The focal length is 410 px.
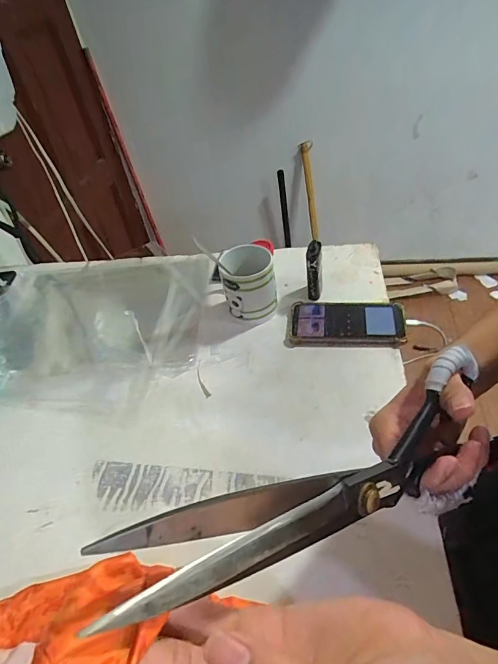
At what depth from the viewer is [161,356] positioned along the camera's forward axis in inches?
24.09

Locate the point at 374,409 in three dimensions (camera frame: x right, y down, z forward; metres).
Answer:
(0.156, 0.096, 0.513)

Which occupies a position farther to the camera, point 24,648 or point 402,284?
point 402,284

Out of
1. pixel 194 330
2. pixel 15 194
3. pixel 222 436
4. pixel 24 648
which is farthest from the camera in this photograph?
pixel 15 194

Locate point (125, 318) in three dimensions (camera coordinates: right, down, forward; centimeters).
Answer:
(-20.3, -2.2, 67.8)

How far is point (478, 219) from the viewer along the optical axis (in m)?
1.77

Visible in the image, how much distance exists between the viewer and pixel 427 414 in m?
0.26

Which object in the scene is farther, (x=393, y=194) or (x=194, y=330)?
(x=393, y=194)

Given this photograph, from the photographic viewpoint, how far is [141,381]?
1.956ft

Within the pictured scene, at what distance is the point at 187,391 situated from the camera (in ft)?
1.87

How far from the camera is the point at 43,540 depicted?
1.496 feet

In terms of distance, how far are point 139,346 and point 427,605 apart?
0.47 metres

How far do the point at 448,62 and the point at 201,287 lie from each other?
53.05 inches

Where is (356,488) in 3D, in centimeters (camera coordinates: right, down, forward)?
(5.7, 8.3, 21.9)

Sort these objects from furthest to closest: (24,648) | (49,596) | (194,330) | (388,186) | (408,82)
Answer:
(388,186) > (408,82) > (194,330) > (49,596) > (24,648)

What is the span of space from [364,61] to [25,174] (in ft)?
3.63

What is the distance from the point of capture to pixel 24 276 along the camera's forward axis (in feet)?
2.62

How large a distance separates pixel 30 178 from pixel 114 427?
2.655 ft

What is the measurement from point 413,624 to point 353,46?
1543mm

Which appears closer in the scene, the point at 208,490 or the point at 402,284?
the point at 208,490

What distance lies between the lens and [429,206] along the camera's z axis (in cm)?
174.8

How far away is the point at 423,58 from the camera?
55.06 inches

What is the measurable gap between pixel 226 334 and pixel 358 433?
0.25m
